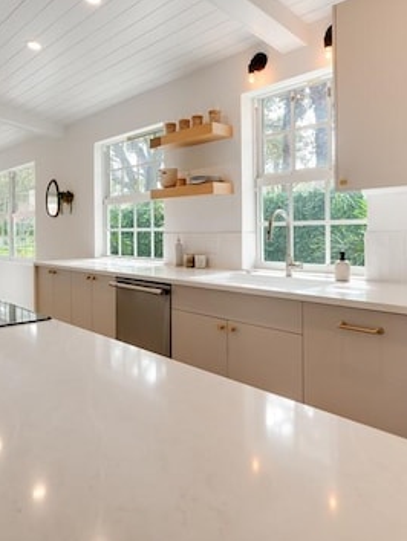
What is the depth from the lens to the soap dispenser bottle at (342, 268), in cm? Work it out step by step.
Edge pixels: (342, 250), (342, 282)
True size across the view ~ 17.3 cm
Size in pixels = 282 - 250 = 32 px
Focal length ~ 430 px
Depth = focal length * true size / size in pixels = 430 * 17.3 / 32 = 232.5 cm
